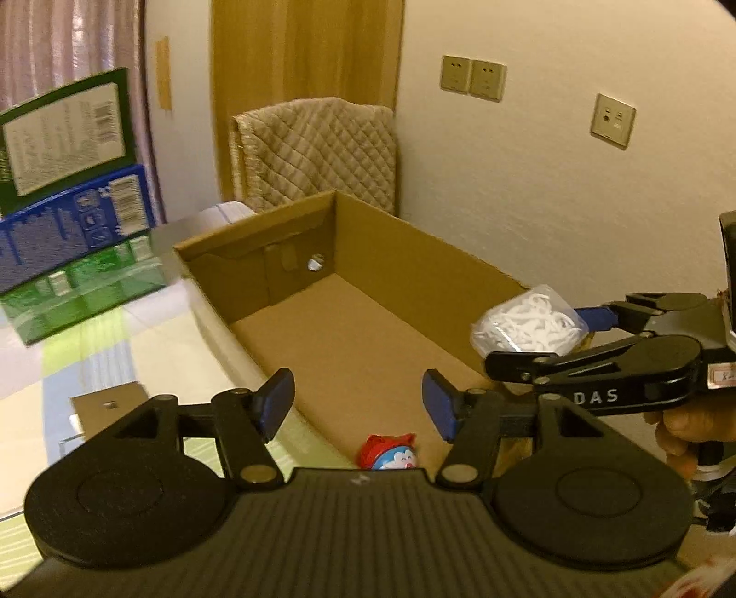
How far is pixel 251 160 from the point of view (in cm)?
59.3

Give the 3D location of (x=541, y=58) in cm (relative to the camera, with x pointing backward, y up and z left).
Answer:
(-51.1, 47.9, -37.1)

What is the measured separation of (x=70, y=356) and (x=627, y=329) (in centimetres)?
59.0

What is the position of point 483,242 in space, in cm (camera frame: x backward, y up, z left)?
(-83.1, 12.7, -31.4)

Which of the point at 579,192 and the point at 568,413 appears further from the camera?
the point at 579,192

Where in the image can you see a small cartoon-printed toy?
[390, 453]

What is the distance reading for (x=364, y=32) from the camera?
646 mm

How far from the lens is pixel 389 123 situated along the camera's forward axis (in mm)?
775

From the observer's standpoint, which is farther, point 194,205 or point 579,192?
point 194,205

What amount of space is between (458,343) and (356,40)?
713 mm

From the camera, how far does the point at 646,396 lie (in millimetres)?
100

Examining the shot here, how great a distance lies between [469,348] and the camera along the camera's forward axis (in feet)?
1.170

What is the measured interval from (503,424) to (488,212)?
0.785 metres

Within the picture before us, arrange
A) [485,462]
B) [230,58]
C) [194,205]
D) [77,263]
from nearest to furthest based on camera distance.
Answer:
[485,462] → [77,263] → [230,58] → [194,205]

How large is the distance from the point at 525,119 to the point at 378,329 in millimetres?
566

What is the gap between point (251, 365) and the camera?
206 millimetres

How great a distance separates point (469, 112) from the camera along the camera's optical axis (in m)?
0.702

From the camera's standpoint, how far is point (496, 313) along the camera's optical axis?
0.711ft
